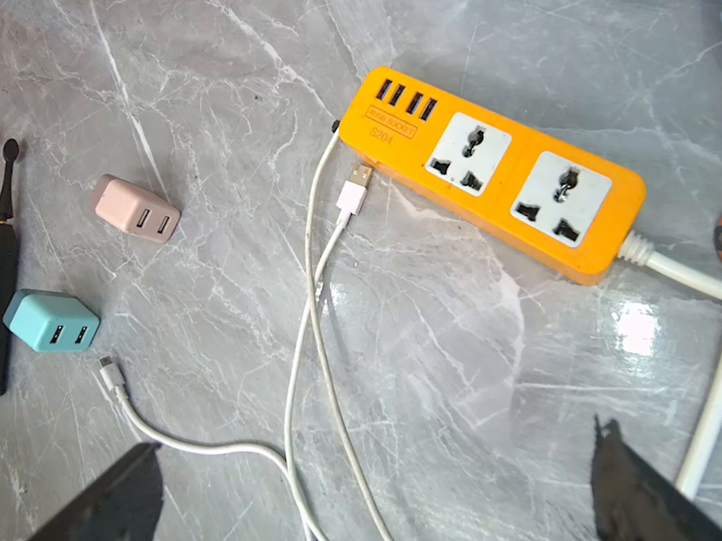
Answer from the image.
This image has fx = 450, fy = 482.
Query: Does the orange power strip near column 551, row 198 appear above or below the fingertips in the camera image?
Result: Above
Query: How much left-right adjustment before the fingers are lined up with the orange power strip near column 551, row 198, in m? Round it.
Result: Right by 0.08 m
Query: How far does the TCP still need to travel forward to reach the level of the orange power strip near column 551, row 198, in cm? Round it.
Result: 13 cm
